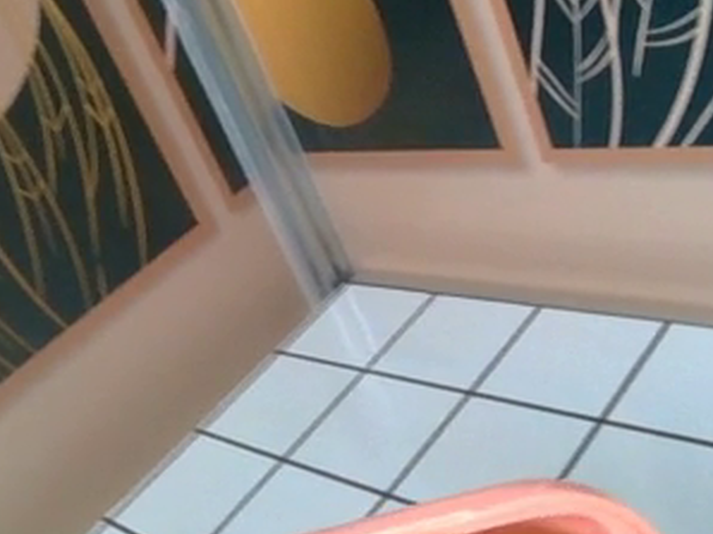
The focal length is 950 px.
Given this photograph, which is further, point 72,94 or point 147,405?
point 147,405

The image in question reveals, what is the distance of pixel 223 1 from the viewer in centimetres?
78.5

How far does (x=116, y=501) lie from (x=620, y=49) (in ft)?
1.577

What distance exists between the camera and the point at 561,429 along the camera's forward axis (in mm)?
605

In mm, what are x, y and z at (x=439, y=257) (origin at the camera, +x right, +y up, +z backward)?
(70, 9, -826)

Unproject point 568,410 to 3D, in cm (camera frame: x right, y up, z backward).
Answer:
(13.4, -9.1, -61.7)

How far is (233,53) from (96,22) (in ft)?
0.405

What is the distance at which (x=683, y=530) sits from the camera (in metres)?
0.510

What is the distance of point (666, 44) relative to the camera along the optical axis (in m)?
0.575

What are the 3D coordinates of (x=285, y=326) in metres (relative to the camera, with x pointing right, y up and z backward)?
(-0.069, -0.057, -0.903)

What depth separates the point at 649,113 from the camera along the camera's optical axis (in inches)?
24.06

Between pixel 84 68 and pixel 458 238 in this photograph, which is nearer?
pixel 84 68

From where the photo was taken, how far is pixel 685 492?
1.739 feet

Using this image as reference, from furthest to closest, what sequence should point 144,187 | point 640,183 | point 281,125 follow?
point 281,125 → point 144,187 → point 640,183

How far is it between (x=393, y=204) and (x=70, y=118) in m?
0.281

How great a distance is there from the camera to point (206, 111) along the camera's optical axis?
820 mm

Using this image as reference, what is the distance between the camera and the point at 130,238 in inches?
30.46

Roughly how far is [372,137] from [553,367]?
9.77 inches

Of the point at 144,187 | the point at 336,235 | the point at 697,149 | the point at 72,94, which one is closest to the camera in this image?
the point at 697,149

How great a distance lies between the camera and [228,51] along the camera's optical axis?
80.5 centimetres

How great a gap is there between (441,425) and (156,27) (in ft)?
1.313

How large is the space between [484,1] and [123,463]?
0.446 meters

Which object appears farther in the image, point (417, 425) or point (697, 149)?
point (417, 425)
